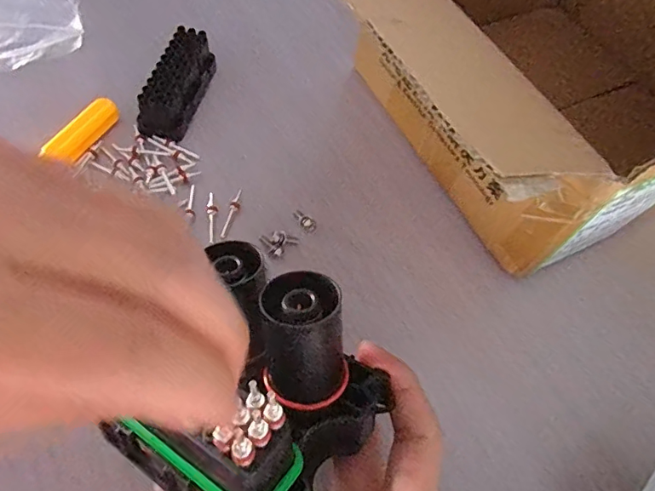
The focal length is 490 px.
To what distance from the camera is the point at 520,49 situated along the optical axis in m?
0.389

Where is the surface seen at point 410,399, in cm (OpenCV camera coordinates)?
(3.1, 5.8, 18.5)

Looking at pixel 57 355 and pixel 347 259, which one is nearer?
pixel 57 355

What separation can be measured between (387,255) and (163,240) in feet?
0.587

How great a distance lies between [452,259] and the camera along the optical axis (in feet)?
0.893

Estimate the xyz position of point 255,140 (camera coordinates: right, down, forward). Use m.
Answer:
(-0.044, -0.064, 0.295)

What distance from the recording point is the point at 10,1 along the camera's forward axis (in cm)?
31.3

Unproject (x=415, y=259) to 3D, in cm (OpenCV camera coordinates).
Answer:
(4.8, 0.7, 27.0)

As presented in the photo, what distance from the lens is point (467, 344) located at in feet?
0.814

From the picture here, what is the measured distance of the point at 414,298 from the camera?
25.8 cm

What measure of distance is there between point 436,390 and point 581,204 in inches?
4.08

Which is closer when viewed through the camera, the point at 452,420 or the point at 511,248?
the point at 452,420

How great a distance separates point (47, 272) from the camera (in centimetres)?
8.3

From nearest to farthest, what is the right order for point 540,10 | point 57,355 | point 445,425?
point 57,355 → point 445,425 → point 540,10

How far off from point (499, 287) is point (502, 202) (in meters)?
0.047

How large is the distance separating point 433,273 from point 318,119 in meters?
0.123

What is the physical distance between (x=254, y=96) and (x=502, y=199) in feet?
0.544

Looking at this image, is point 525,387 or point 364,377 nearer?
point 364,377

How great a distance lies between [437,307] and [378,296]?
31mm

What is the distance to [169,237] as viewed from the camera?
0.104 meters

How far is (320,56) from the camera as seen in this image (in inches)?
13.26

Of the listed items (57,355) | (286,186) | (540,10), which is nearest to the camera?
(57,355)

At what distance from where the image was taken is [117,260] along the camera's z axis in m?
0.093
